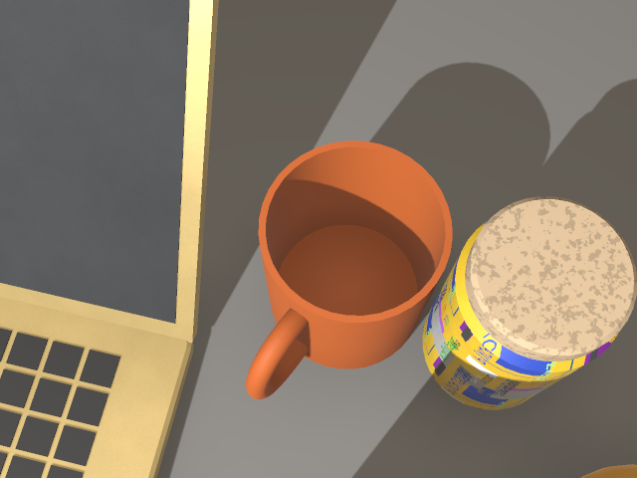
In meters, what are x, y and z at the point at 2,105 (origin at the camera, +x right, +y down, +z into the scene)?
(-0.135, -0.057, 0.349)

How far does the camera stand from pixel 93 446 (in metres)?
0.39

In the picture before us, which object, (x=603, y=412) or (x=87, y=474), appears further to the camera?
(x=603, y=412)

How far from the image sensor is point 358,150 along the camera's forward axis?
356mm

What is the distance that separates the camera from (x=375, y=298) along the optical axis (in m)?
0.43

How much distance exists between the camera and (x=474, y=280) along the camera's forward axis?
0.993 ft

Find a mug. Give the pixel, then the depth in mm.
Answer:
(347, 258), 435 mm

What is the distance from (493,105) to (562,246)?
184 millimetres

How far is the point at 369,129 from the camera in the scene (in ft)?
1.53

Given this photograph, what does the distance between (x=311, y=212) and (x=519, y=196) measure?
12.3cm

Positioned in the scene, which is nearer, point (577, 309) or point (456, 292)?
point (577, 309)

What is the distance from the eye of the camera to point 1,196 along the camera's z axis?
377 mm

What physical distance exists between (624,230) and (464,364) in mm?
153

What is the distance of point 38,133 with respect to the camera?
1.160 feet

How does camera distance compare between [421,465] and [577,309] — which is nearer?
[577,309]

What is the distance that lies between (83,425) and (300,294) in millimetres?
126

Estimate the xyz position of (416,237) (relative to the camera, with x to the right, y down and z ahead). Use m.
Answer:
(0.048, -0.001, 0.401)

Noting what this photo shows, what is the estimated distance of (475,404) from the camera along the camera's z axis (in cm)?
40.0
